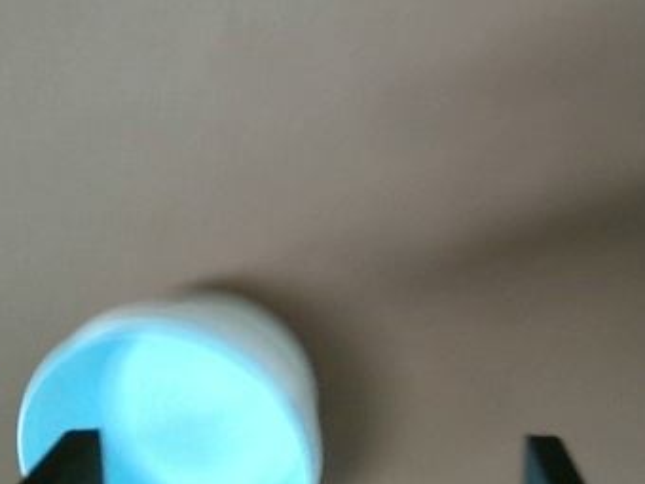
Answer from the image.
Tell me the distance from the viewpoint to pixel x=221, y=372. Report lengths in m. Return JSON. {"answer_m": 0.309}
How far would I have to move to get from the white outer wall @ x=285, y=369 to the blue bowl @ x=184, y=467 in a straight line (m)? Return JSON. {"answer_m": 0.072}
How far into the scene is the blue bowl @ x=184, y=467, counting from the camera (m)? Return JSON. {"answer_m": 0.322}
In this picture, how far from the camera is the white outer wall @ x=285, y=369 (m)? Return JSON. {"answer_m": 0.288}
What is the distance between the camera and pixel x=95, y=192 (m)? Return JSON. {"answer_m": 0.324}
